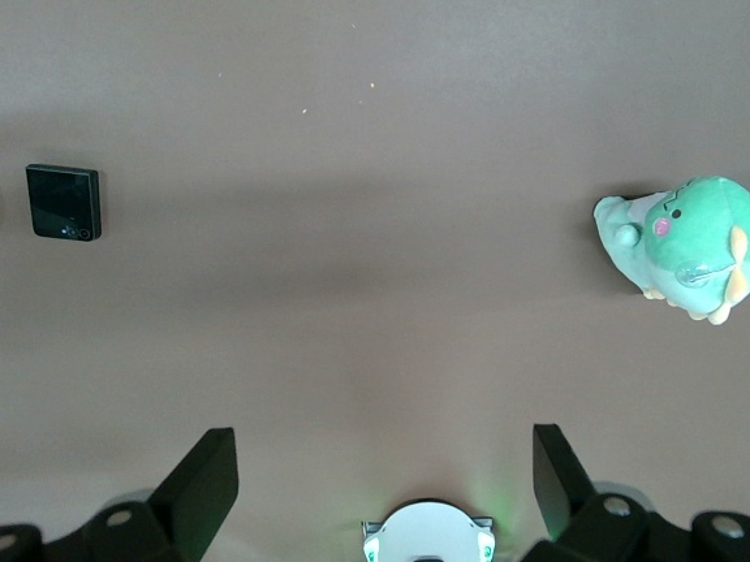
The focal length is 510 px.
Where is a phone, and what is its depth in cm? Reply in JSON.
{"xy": [64, 202], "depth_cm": 57.3}
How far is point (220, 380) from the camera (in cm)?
65.7
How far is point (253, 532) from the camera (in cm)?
73.0
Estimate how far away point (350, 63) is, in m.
0.546
